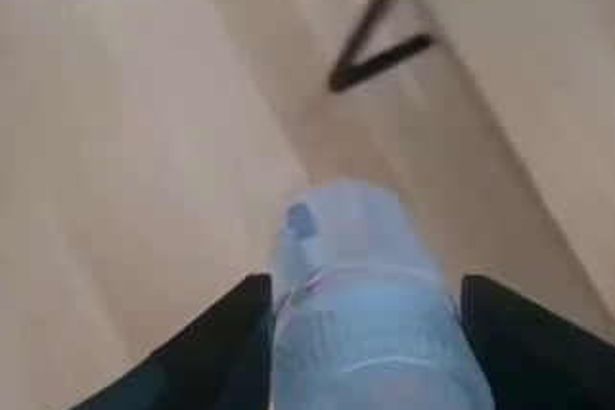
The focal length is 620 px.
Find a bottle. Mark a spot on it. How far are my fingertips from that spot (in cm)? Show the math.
Where the fingertips would meet: at (367, 299), depth ~ 10.9 cm
Bottle: at (380, 389), depth ~ 8.3 cm
Ahead = object depth - fingertip depth = 8.3 - 10.9 = -2.6 cm
Right of the fingertips ~ -0.1 cm
Down from the fingertips ~ 0.8 cm
Total distance = sqrt(ahead**2 + right**2 + down**2) = sqrt((-2.6)**2 + (-0.1)**2 + 0.8**2) = 2.7 cm
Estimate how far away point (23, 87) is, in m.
0.36
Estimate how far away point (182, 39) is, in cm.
38.1
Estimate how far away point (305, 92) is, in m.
0.39
